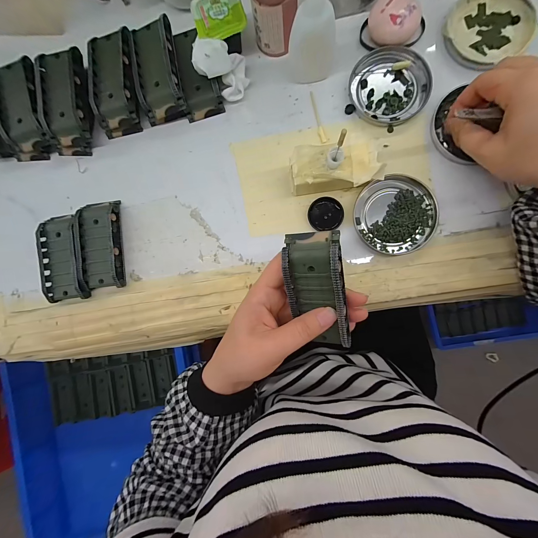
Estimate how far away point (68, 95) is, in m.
0.265
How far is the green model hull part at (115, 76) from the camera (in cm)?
28.0
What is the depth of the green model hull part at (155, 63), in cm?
27.2
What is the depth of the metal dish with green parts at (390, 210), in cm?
25.6
